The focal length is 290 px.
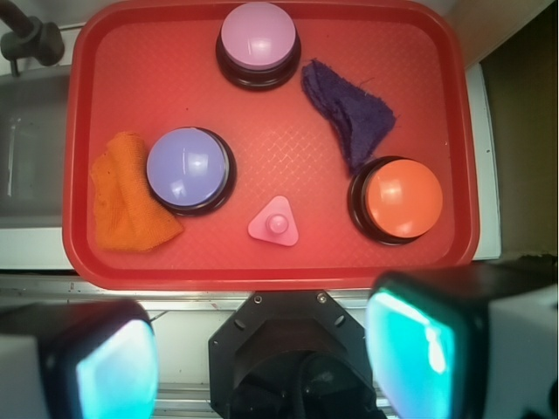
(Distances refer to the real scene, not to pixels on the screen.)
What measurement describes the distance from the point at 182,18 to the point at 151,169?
180 millimetres

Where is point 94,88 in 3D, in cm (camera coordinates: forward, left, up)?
(28.7, 17.7, 13.0)

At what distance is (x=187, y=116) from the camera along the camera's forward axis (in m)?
0.290

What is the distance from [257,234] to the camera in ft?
0.892

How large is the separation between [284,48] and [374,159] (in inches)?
5.33

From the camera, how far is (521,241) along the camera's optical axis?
278 millimetres

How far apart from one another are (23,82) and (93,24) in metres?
0.104

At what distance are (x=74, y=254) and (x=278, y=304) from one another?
19.7cm

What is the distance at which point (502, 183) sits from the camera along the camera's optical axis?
0.980 ft

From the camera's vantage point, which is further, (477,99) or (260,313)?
(477,99)

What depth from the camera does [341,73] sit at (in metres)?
0.294

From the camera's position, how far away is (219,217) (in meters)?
0.282

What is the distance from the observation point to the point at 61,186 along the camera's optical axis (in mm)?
286

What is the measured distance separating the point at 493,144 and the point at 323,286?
25.2cm

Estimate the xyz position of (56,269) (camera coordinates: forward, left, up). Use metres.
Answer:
(0.283, 0.215, -0.057)

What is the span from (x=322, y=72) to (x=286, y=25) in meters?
0.056

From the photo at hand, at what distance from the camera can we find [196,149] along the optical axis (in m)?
0.248

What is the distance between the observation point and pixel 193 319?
0.923 ft

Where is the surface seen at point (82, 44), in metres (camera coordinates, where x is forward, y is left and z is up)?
(0.280, 0.190, 0.177)
